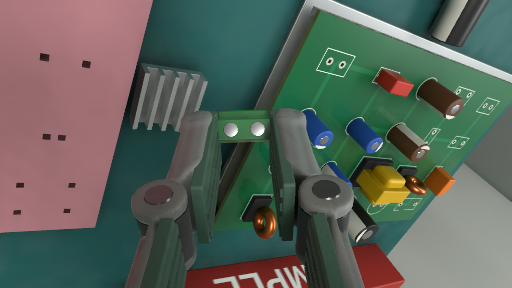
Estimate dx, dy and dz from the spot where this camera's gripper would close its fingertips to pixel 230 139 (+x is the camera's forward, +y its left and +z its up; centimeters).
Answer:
(0.4, 0.5, 0.7)

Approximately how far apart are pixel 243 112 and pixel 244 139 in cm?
1.2

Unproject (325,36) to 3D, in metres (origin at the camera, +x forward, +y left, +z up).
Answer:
(0.197, -0.036, 0.056)

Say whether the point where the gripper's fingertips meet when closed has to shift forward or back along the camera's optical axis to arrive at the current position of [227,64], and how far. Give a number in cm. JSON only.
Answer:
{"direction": "forward", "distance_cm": 6.0}

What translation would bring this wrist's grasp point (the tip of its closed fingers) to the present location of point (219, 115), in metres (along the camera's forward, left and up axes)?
(0.010, 0.010, 0.017)

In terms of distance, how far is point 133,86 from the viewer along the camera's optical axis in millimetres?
182

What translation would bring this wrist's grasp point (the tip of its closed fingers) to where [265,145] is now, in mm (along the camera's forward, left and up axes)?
(94, -10, 5)

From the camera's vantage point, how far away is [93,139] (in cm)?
17.7

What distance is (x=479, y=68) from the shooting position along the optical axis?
286 mm

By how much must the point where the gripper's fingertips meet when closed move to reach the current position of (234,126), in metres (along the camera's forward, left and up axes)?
(0.004, 0.004, 0.012)

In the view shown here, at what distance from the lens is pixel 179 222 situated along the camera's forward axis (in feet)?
0.332

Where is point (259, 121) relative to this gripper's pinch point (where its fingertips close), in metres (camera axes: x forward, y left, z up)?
(0.004, -0.005, 0.014)

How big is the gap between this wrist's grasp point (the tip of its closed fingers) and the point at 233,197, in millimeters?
117

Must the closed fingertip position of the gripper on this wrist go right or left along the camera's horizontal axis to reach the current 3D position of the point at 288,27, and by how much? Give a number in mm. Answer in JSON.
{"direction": "right", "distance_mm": 21}

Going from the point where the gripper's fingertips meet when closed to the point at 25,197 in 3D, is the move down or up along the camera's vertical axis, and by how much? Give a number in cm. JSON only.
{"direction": "down", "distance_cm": 2.0}

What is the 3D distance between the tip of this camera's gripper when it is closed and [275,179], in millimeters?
17

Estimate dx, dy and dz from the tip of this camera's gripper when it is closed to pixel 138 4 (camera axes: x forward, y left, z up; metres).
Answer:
(0.012, 0.042, 0.060)

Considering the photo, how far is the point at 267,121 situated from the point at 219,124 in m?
0.018

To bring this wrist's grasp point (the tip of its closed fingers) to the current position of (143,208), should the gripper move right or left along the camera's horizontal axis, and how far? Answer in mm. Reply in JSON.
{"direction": "left", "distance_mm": 25}

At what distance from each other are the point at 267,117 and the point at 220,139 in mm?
21
